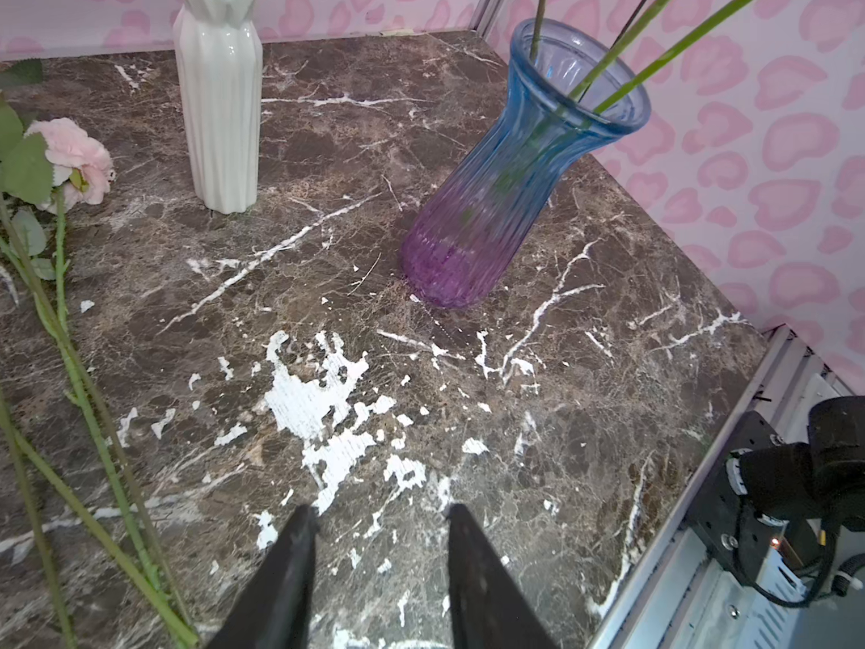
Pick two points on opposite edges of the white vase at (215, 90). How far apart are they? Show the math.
Real size ≈ 5.7 cm
Edges: (181, 92), (260, 88)
Size in pixels = √((260 − 181)² + (92 − 88)²) = 79 px
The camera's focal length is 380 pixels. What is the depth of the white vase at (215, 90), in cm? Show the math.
Distance = focal length × real size / size in pixels = 380 × 5.7 / 79 = 27.4 cm
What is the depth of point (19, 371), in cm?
26.9
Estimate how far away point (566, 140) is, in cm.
24.4
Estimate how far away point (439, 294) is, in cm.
38.5
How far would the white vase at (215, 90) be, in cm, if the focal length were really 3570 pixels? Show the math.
Distance = focal length × real size / size in pixels = 3570 × 5.7 / 79 = 257.6 cm
